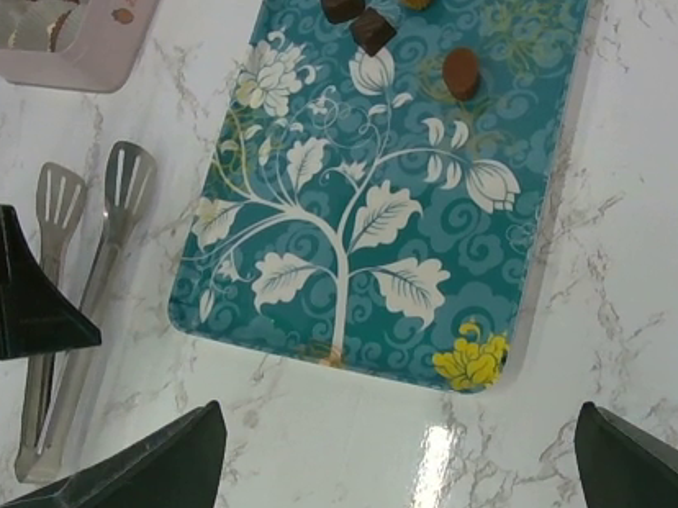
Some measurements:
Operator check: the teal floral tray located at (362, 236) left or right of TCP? Left!
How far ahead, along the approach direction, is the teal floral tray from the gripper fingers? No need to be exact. 0.26 m.
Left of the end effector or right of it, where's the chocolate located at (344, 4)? The chocolate located at (344, 4)? left.
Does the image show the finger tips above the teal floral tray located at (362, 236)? No.
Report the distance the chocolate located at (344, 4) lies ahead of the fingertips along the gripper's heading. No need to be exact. Roughly 0.43 m.
